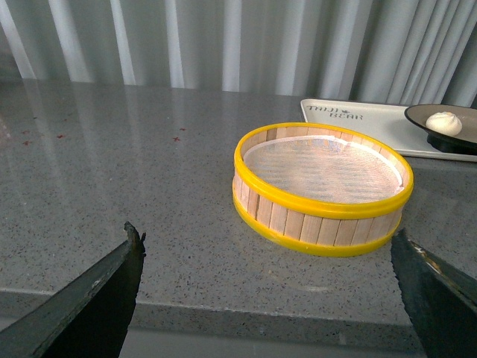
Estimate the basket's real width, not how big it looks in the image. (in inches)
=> I'd put it at 7.2 inches.
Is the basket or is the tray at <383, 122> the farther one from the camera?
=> The tray is further away.
